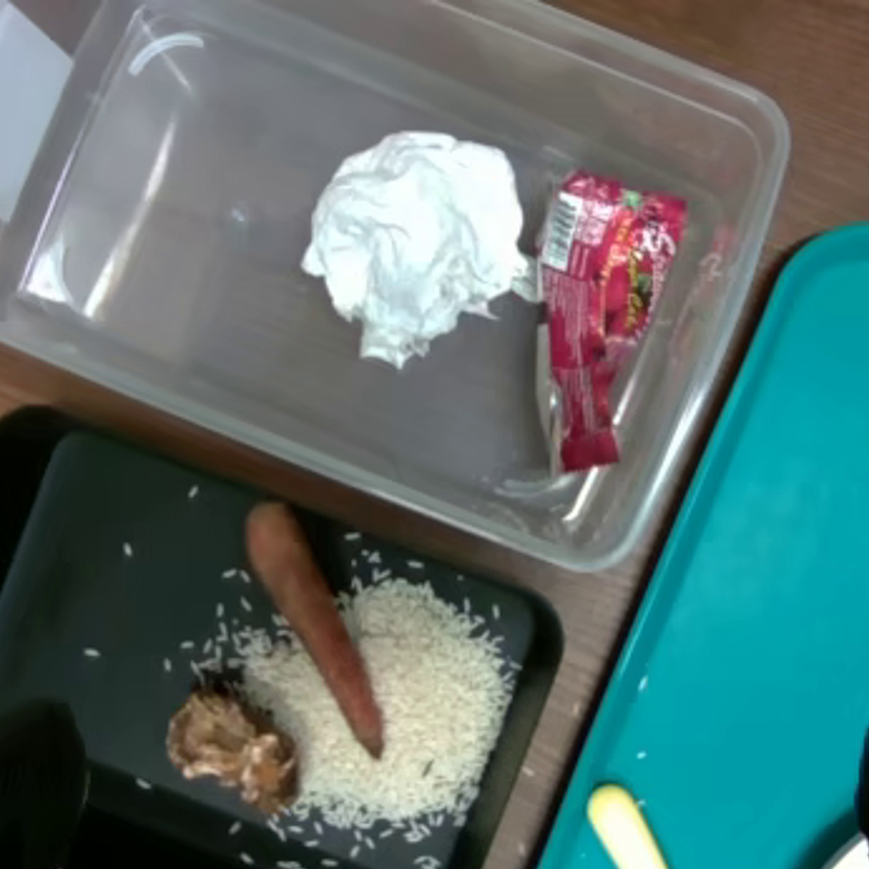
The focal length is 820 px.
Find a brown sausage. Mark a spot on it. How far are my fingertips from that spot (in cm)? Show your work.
Where the fingertips would meet: at (468, 743), depth ≈ 9.5 cm
Brown sausage: at (280, 551), depth ≈ 36.5 cm
Forward = object depth - fingertip depth = 36.5 - 9.5 = 27.0 cm
Right of the fingertips ≈ -8.7 cm
Down from the fingertips ≈ 0.9 cm
Straight-line distance = √(forward² + right² + down²) = √(27.0² + (-8.7)² + 0.9²) = 28.4 cm
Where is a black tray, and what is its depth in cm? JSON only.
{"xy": [46, 591], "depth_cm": 39.3}
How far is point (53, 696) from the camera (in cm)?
39.2
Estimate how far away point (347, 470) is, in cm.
30.1
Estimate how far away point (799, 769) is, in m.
0.384
